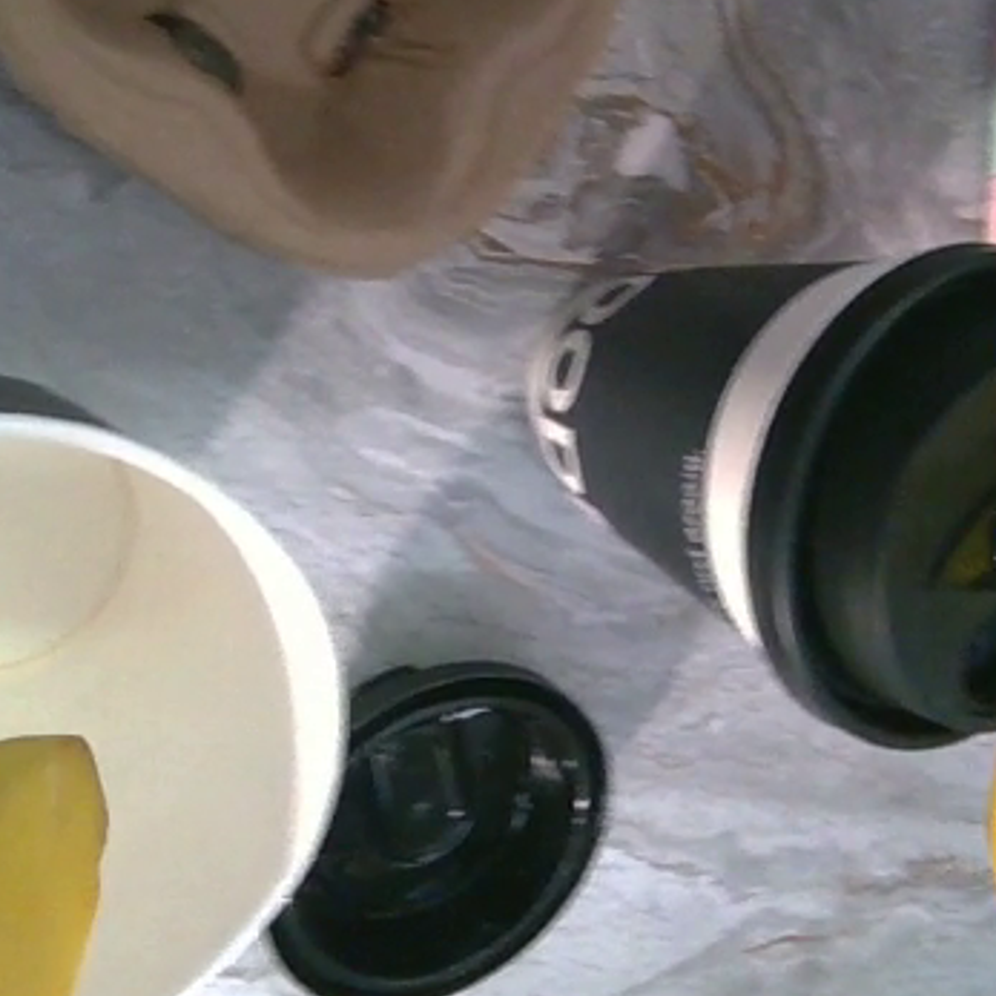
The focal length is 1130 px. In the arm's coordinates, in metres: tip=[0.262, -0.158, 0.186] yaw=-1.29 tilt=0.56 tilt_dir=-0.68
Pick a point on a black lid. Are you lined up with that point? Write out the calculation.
Black lid: pixel (954, 575)
Where the gripper would land: (318, 574)
Error right in the picture: about 0.097 m
Error up in the picture: about -0.009 m
Picture right, in the arm's axes = (cos(yaw), sin(yaw)) = (cos(-1.29), sin(-1.29)) = (0.277, -0.961)
Picture up, in the arm's axes = (-sin(yaw), cos(yaw)) = (0.961, 0.277)
Move = error right * picture right + error up * picture up = 0.097 * (0.277, -0.961) + (-0.009) * (0.961, 0.277) = (0.018, -0.096) m
Goal = tip + move = (0.262, -0.158) + (0.018, -0.096) = (0.280, -0.254) m
Length of the move = sqrt(0.018^2 + (-0.096)^2) = 0.098 m
Lined up (within 0.02 m)? 0.098 >= 0.02, so no
